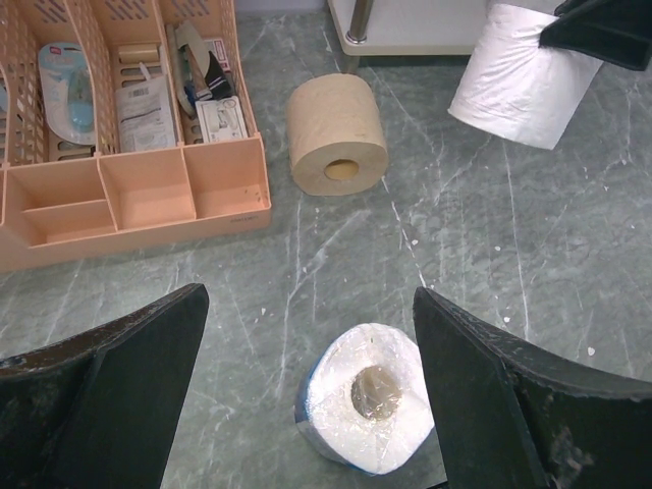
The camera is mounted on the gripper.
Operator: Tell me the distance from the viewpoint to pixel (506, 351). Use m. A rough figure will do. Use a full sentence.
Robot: Pixel (506, 351) has a depth from the camera of 0.08 metres.
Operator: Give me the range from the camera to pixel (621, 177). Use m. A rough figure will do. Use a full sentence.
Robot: From the viewpoint of this photo, pixel (621, 177) is 0.60 metres away.
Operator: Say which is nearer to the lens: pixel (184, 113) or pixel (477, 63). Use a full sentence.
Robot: Between pixel (184, 113) and pixel (477, 63), the one closer to the camera is pixel (477, 63).
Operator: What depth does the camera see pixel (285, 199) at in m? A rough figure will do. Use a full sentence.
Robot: From the viewpoint of this photo, pixel (285, 199) is 0.50 metres away.
